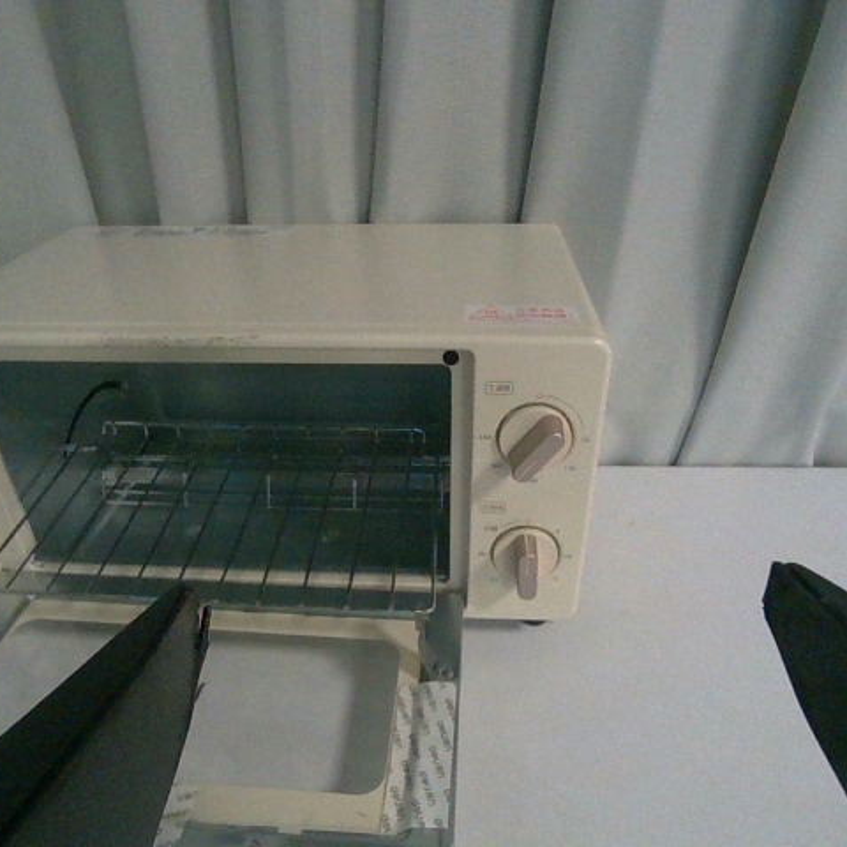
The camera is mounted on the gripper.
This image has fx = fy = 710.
The gap from the gripper tips to the oven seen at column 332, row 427 is around 45 cm.
